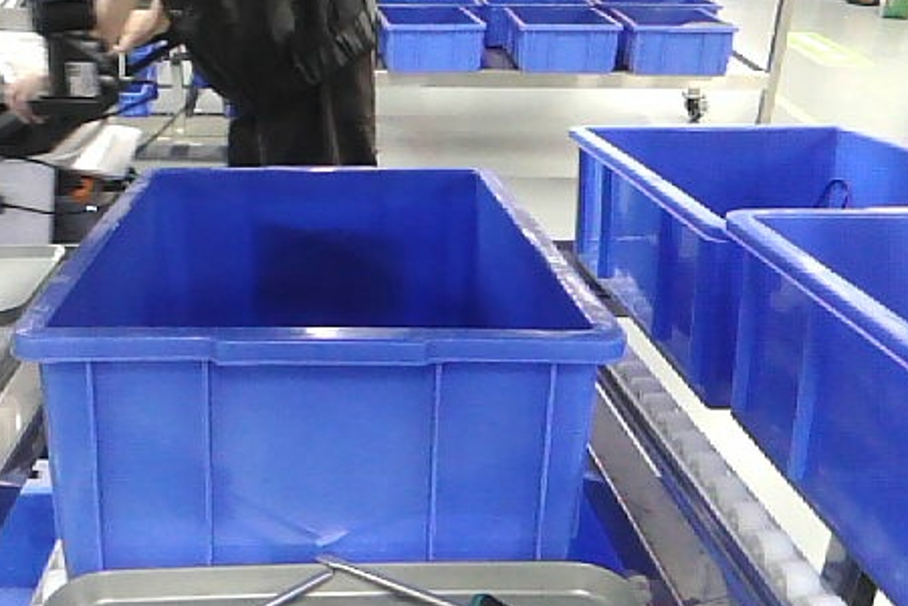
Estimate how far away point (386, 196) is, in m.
1.01
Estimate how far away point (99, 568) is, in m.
0.61
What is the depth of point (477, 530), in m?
0.62
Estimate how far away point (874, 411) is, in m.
0.61
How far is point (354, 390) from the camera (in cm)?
58.9
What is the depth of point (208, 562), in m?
0.61
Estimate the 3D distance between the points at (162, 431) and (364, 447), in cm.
12.2
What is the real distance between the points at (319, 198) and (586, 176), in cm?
37.9
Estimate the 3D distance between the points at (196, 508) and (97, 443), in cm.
7.2
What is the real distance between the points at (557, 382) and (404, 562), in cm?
14.8
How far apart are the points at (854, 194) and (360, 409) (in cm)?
87.5
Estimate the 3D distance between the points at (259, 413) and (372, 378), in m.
0.07
